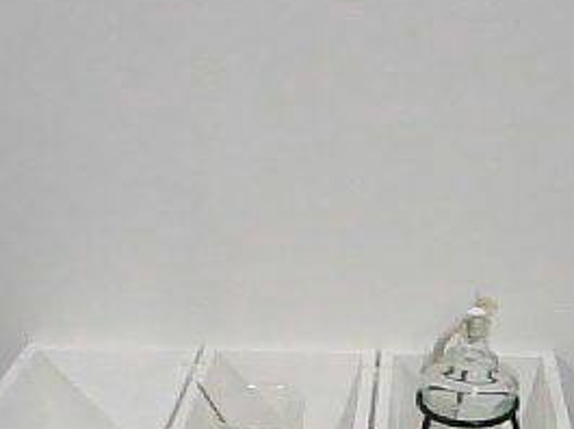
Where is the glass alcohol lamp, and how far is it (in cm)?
(468, 378), 86.1 cm
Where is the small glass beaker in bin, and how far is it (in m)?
(265, 425), 0.963 m
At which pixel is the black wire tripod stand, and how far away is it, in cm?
(512, 419), 95.7 cm
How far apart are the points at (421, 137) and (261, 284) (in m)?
0.190
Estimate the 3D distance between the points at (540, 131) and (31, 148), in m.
0.422
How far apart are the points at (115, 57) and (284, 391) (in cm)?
31.5
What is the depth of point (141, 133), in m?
0.875
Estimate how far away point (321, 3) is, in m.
0.830
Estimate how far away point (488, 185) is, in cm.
88.4
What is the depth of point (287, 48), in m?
0.846
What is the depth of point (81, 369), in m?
0.952
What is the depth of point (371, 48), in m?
0.843
